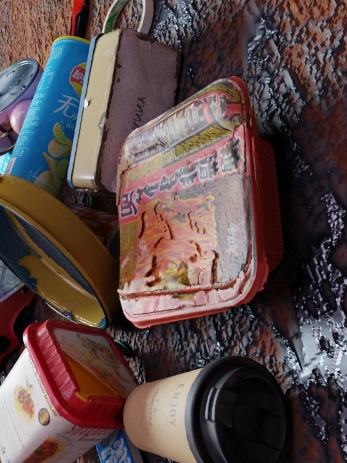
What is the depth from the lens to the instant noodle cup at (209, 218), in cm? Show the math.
Edge pixels: (207, 85), (207, 315)
Actual span across the line of sight ≈ 19.8 cm
Span in the image = 315 - 85 = 230 px
Focal length ≈ 590 px
Depth = focal length × actual span / span in the image = 590 × 19.8 / 230 = 50.8 cm
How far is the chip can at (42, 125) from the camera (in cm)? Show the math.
Edge pixels: (85, 39), (31, 182)
Actual span across the line of sight ≈ 18.2 cm
Span in the image = √((85 - 31)² + (182 - 39)²) = 153 px
Depth = focal length × actual span / span in the image = 590 × 18.2 / 153 = 70.2 cm
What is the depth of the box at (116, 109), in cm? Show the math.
Edge pixels: (139, 32), (111, 194)
Actual span across the line of sight ≈ 17.1 cm
Span in the image = √((139 - 111)² + (194 - 32)²) = 164 px
Depth = focal length × actual span / span in the image = 590 × 17.1 / 164 = 61.5 cm
